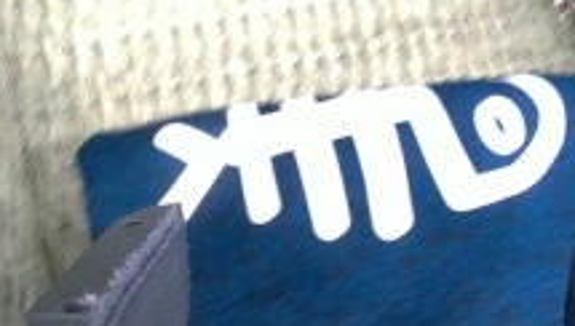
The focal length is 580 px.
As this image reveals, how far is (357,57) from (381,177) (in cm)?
8.5

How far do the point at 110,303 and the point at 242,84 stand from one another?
7.50 inches

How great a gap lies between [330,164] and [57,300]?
0.451 ft

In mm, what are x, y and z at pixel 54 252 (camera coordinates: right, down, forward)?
(-87, 34, 224)

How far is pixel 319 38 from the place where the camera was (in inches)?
10.52

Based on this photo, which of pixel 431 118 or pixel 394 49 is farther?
pixel 394 49

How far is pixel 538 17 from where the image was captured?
0.284m

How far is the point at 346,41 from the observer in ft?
0.880

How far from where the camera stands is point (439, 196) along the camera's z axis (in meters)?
0.199

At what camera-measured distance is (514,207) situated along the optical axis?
201mm

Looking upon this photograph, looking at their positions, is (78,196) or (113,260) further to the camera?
(78,196)

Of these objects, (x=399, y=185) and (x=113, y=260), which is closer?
(x=113, y=260)

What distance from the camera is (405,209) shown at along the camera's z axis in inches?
7.79

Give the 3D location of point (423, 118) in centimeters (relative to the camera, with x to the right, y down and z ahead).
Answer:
(4.9, -1.6, 20.6)

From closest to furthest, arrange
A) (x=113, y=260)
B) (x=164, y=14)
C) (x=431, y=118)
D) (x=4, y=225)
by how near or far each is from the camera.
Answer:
(x=113, y=260), (x=4, y=225), (x=431, y=118), (x=164, y=14)

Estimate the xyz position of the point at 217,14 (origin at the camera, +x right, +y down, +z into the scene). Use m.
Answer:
(-0.030, -0.065, 0.266)

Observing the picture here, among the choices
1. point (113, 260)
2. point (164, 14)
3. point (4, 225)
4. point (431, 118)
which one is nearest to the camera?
point (113, 260)

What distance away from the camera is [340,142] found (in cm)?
20.2

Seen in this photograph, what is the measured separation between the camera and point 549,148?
0.685 ft

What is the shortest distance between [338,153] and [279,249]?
39mm

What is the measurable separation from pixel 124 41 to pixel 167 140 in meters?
0.077

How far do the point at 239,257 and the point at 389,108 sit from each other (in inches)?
2.91

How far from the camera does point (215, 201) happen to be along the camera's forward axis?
0.642 feet
